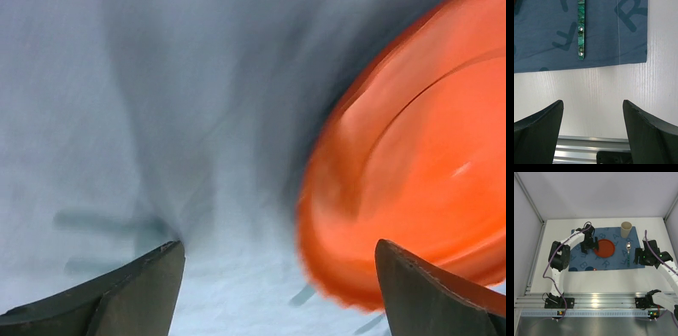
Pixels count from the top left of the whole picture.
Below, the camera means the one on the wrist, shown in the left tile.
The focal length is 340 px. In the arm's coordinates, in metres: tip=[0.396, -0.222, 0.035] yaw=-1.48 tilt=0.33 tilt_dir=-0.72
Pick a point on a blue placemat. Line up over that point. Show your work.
Blue placemat: at (127, 128)
Going straight down, the gripper lands at: (272, 232)
Gap right in the image ~ -0.050 m
Gap up in the image ~ 0.059 m
Image right, in the arm's axes = (cos(yaw), sin(yaw)) = (cos(-1.48), sin(-1.48)) = (0.091, -0.996)
Image up, in the arm's axes = (-sin(yaw), cos(yaw)) = (0.996, 0.091)
Move = gap right * image right + gap up * image up = -0.050 * (0.091, -0.996) + 0.059 * (0.996, 0.091) = (0.054, 0.055) m
New position = tip + move = (0.396, -0.222) + (0.054, 0.055) = (0.450, -0.167) m
Distance to move = sqrt(0.054**2 + 0.055**2) = 0.077 m
Lined up before the move (within 0.02 m)? 0.077 >= 0.02, so no
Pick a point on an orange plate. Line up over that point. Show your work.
Orange plate: at (426, 170)
Going straight down, the gripper lands at: (272, 232)
Gap right in the image ~ 0.069 m
Gap up in the image ~ 0.027 m
Image right, in the arm's axes = (cos(yaw), sin(yaw)) = (cos(-1.48), sin(-1.48)) = (0.091, -0.996)
Image up, in the arm's axes = (-sin(yaw), cos(yaw)) = (0.996, 0.091)
Move = gap right * image right + gap up * image up = 0.069 * (0.091, -0.996) + 0.027 * (0.996, 0.091) = (0.033, -0.066) m
New position = tip + move = (0.396, -0.222) + (0.033, -0.066) = (0.429, -0.288) m
Distance to move = sqrt(0.033**2 + (-0.066)**2) = 0.074 m
Lined up before the move (within 0.02 m)? 0.074 >= 0.02, so no
